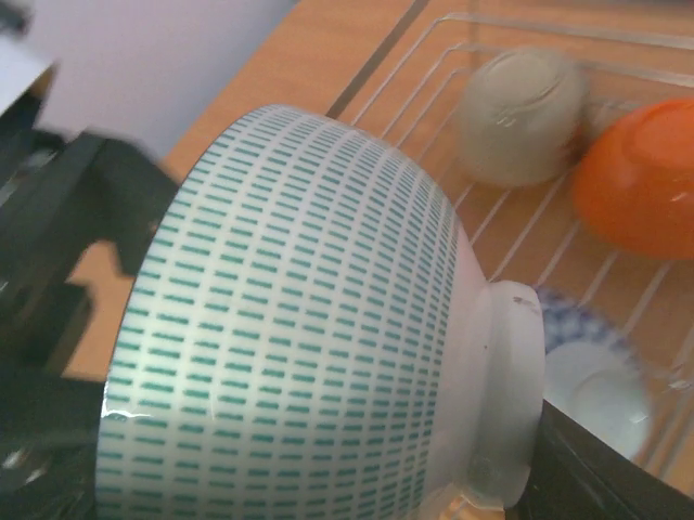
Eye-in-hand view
[request] Assess if the blue-white zigzag bowl @ (x=591, y=368) is at a larger distance from the camera than the beige bowl @ (x=521, y=114).
[reply] No.
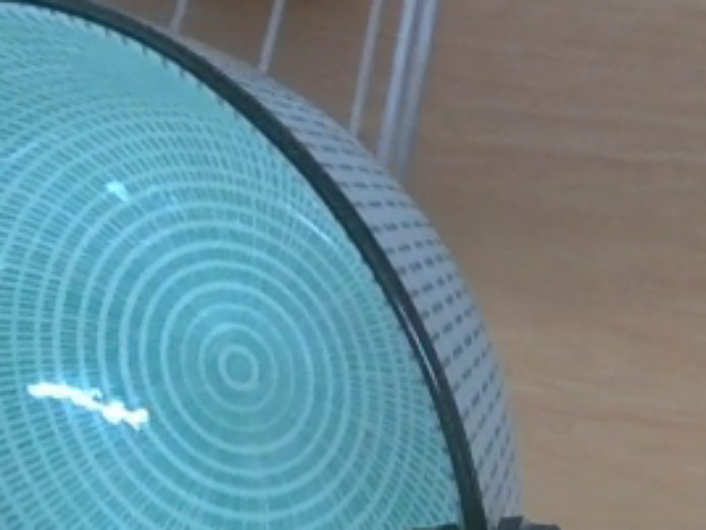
[request] Assess if the spot at pixel (x=293, y=251) is at a larger distance from the camera than the spot at pixel (x=246, y=6).
[reply] No.
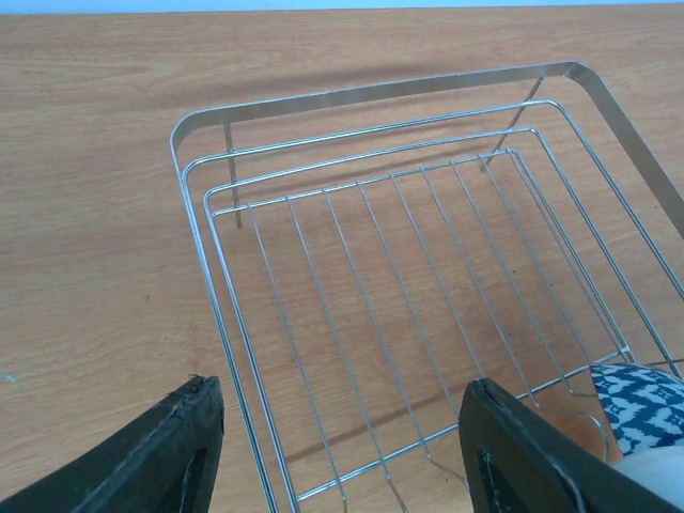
[request] Assess if the spot at pixel (x=243, y=486) is at a larger distance from the camera than the spot at pixel (x=24, y=114).
[reply] No.
